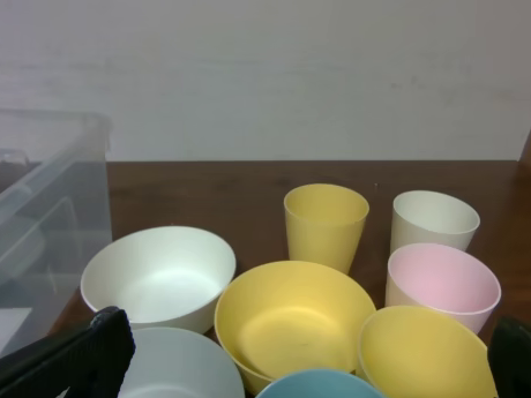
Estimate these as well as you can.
**In this frame rotated by 180 degrees, is the pink cup @ (440, 278) to the right or left of the light blue cup @ (316, 391)?**
Left.

**Which side of the pink cup @ (440, 278), left or right from the camera's view, can a gripper come in from sideways with no risk of bumping the light blue cup @ (316, 391)?**
Right.

**Suppose a half-photo thumbnail must include the part of the white bowl @ (161, 275). Which half, left or right, should it show?**
Left.

